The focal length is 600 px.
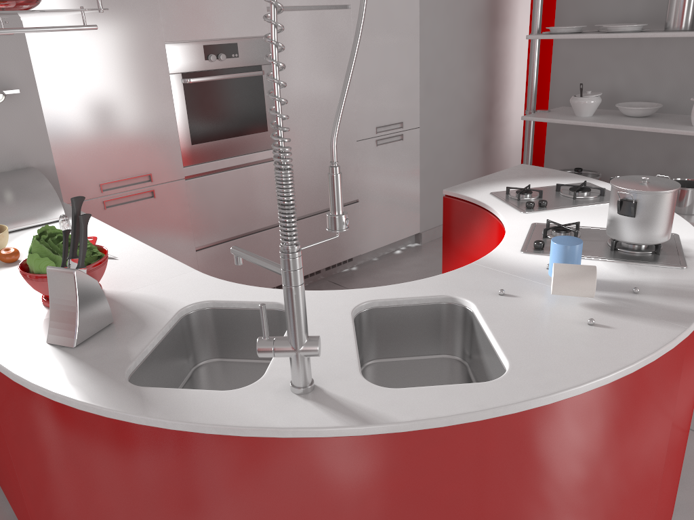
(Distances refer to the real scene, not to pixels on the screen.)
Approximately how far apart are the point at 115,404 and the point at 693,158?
3888 millimetres

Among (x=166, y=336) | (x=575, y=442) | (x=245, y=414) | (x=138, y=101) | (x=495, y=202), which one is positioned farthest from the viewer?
(x=138, y=101)

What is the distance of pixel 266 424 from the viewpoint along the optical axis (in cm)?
111

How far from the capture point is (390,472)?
1137 millimetres

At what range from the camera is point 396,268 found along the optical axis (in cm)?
406

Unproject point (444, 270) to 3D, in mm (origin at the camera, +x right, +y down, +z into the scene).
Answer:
(437, 47, 2698)

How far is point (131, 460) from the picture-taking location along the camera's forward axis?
121cm

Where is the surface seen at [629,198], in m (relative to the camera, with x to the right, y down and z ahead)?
(0.81, -0.18, 1.73)

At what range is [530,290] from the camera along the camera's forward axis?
160cm

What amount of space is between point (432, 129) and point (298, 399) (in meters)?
3.37

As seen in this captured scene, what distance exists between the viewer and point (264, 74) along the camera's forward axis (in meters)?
3.23

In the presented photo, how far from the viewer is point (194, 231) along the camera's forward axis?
3.17m

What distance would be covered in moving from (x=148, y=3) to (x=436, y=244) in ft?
8.38

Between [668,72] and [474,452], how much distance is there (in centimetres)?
358

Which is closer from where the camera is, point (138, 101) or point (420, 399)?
point (420, 399)

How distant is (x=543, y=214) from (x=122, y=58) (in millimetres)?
1951

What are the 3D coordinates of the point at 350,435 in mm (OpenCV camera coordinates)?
(6, 322, 1101)

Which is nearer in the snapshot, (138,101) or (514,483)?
(514,483)

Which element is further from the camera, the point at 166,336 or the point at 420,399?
the point at 166,336

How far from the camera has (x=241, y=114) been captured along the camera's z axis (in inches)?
126

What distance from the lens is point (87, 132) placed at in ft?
8.80

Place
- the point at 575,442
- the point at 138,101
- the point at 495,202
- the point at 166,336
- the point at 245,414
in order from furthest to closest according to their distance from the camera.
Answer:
the point at 138,101 > the point at 495,202 > the point at 166,336 > the point at 575,442 > the point at 245,414

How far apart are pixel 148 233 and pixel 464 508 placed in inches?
89.3
